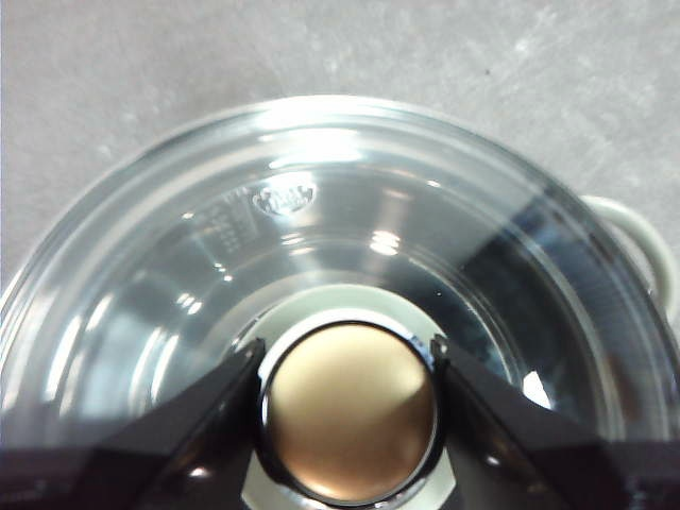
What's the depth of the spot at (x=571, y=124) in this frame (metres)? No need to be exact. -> 0.37 m
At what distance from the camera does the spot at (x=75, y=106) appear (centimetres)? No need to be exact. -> 36 cm
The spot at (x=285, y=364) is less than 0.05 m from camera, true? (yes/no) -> no
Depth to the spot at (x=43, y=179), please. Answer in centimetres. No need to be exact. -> 35 cm
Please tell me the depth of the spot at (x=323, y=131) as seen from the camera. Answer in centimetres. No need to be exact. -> 19 cm
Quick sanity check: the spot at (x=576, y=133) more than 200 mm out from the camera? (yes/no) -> yes
